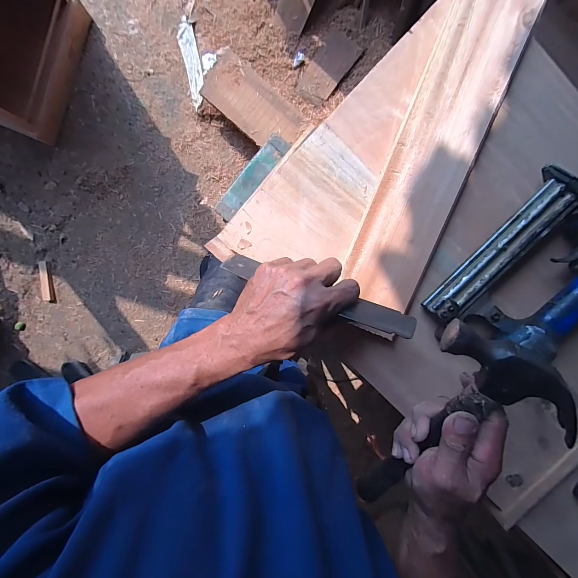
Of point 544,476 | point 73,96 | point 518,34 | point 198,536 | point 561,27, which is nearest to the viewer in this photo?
point 198,536

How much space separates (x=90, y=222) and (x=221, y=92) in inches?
28.71

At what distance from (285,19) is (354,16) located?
262 mm

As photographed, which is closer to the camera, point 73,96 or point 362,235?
point 362,235

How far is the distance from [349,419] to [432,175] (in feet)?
4.250

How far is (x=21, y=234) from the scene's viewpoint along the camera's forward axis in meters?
1.166

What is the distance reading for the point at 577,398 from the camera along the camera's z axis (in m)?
0.362

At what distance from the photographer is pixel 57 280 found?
122.7cm

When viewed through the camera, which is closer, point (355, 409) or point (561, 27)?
point (561, 27)

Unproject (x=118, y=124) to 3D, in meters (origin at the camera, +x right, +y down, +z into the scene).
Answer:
(-0.668, -0.646, 1.132)

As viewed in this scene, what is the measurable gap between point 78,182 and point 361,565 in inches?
57.36

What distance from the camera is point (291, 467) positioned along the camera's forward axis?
0.251m

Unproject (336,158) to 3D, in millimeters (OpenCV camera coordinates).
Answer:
(53, -148, 327)

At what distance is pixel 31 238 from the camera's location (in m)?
1.175

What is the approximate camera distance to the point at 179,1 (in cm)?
110.8

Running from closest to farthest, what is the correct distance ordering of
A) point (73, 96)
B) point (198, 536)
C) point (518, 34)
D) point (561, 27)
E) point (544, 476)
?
point (198, 536), point (518, 34), point (544, 476), point (561, 27), point (73, 96)

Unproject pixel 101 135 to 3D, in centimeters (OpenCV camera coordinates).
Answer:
(-74.0, -60.4, 114.1)

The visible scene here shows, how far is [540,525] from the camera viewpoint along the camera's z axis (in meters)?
0.387

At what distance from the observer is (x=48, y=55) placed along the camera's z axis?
99.1 centimetres

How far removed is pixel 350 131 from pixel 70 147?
1301 mm

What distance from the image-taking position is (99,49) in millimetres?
1101

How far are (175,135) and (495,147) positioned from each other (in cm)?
116.6

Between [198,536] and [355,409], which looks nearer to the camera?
[198,536]
